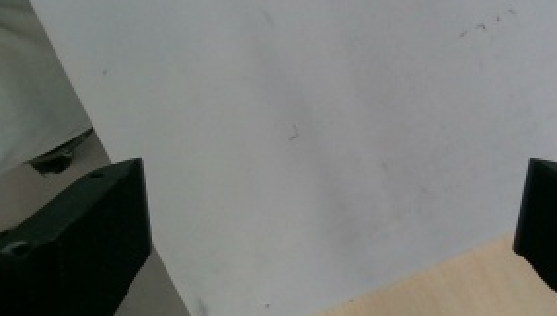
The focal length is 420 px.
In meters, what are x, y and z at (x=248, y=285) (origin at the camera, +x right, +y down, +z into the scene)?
(-0.017, 0.075, 0.250)

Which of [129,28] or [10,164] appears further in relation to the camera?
[10,164]

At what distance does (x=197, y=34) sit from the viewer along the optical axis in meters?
0.228

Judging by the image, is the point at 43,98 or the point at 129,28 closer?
the point at 129,28

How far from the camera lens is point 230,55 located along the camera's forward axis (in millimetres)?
230

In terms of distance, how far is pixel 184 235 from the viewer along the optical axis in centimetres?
24.6

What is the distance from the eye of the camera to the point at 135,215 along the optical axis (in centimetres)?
9.6

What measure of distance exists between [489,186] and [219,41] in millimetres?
172

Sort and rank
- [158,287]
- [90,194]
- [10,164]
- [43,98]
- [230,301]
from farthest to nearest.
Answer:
1. [158,287]
2. [10,164]
3. [43,98]
4. [230,301]
5. [90,194]

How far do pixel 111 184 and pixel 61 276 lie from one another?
0.073 feet

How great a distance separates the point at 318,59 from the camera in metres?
0.229

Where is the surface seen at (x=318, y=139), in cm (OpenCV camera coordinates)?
(2.2, -1.0, 23.6)

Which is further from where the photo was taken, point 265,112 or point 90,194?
point 265,112

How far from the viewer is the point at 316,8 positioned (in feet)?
0.737

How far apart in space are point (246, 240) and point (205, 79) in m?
0.094

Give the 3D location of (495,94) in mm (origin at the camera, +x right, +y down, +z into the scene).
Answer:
(121, -35, 229)

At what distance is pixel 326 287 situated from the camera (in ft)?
0.817

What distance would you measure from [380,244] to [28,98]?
0.319m

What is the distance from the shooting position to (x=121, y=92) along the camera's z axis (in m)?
0.234

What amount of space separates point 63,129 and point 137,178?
36.0cm

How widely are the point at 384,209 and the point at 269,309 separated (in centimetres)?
9.0

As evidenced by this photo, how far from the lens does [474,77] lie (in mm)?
228

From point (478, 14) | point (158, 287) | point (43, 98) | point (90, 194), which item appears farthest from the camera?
point (158, 287)
